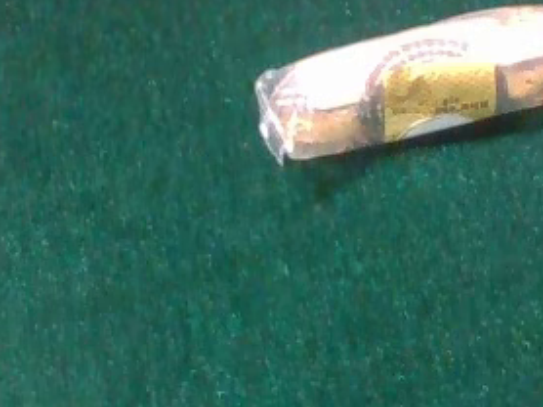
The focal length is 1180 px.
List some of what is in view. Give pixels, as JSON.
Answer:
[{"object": "clear-wrapped yellow snack bar", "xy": [432, 79]}]

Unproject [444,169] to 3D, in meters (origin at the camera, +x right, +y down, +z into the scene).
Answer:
(0.064, -0.013, 0.438)

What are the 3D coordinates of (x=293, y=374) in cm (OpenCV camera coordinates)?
(0.7, 5.6, 38.4)

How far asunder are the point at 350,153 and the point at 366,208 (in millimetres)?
27

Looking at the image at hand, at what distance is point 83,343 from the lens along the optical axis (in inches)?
15.65

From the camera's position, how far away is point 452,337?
15.29 inches

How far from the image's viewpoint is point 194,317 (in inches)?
15.79

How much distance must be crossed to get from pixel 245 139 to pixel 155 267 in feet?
0.218

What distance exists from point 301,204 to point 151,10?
12.3 cm

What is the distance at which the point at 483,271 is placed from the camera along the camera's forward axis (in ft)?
1.332

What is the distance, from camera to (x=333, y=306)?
0.400 metres

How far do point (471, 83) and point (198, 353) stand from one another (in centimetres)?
14.3

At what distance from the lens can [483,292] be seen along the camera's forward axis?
400 mm

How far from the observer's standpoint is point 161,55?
0.484m

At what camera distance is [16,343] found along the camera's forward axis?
1.310 feet
